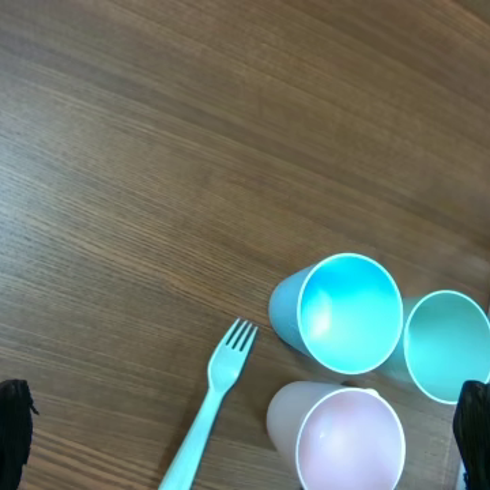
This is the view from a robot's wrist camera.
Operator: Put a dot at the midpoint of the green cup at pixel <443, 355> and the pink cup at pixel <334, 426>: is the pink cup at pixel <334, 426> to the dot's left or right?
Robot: left
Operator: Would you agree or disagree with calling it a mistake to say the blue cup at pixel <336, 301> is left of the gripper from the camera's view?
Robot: agree
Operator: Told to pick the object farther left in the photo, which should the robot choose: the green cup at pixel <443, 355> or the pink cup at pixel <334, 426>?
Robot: the pink cup
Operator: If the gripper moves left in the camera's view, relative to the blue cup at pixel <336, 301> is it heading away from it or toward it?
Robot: away from it
